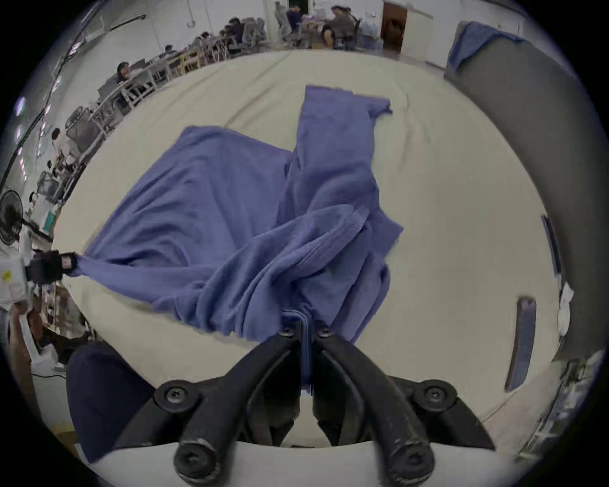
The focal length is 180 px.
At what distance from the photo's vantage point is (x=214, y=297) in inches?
4.78

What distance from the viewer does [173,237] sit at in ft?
0.486

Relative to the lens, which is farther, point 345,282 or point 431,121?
point 431,121

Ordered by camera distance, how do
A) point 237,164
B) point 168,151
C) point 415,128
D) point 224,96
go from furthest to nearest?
point 224,96 → point 415,128 → point 168,151 → point 237,164

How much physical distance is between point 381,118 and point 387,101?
0.292 ft

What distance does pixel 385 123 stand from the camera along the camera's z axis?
262 mm

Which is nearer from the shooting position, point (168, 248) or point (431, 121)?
point (168, 248)

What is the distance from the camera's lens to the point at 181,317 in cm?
13.3

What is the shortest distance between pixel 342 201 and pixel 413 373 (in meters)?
0.175

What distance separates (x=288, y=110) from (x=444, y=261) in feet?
1.162

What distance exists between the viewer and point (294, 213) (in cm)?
14.5

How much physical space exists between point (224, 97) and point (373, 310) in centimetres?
56.5

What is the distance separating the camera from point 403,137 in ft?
0.807

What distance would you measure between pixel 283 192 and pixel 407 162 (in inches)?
7.84

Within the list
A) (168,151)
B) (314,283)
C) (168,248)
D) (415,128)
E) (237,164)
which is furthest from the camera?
(415,128)

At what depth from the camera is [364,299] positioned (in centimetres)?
13.6

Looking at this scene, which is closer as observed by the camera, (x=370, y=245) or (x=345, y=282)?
(x=345, y=282)

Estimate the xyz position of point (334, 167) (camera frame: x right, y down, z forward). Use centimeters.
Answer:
(2.8, -6.9, 15.3)

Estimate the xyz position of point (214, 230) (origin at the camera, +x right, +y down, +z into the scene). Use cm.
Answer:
(-7.9, -1.2, 14.7)

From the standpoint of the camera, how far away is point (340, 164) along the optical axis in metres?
0.155

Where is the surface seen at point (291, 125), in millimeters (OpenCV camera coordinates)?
(-21, -200, 262)

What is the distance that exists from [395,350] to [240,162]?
243 millimetres

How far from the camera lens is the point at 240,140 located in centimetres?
18.5
